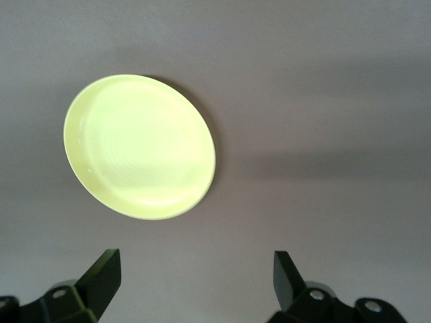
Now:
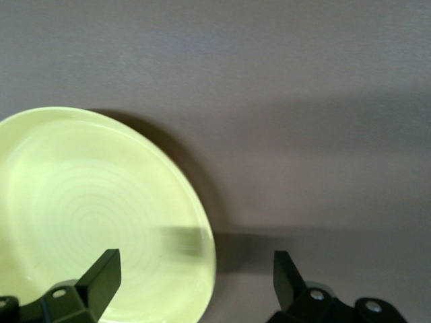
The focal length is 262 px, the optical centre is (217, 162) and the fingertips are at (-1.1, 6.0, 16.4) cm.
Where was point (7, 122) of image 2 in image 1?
[87, 88]
